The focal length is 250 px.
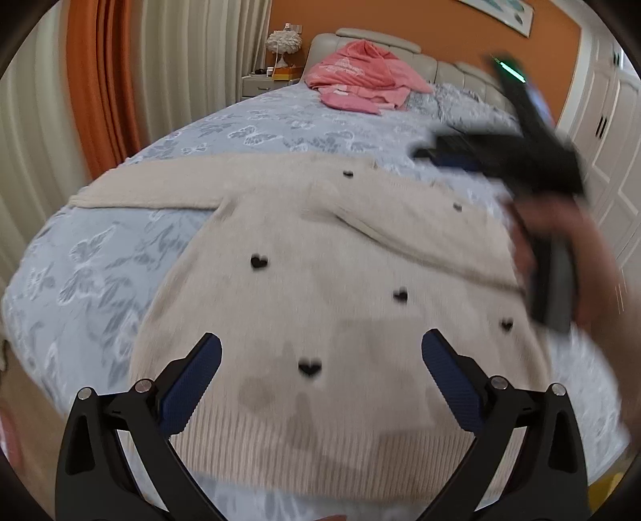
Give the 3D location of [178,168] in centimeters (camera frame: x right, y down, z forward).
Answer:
(-26.9, -17.6, 39.2)

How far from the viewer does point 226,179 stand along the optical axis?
382mm

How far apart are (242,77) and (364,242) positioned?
2000mm

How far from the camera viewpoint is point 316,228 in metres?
0.326

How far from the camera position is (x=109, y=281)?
8.69 inches

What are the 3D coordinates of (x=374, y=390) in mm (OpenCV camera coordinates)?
(47, 111, 188)

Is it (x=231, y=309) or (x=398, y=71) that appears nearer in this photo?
(x=231, y=309)

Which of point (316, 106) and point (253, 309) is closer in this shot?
point (253, 309)

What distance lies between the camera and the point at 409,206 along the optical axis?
0.404 meters

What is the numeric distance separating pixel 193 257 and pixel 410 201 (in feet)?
1.187

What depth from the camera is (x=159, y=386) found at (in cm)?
6.6

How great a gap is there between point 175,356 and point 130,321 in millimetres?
73

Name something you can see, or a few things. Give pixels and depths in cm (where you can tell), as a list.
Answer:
- blue butterfly bedspread (100, 273)
- sweater (320, 289): 25.3 cm

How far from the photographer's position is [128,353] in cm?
17.7

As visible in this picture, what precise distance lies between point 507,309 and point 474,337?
9.2 cm

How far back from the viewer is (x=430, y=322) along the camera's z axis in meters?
0.241

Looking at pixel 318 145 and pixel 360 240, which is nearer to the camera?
pixel 360 240

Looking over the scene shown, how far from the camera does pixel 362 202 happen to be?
38.2 cm
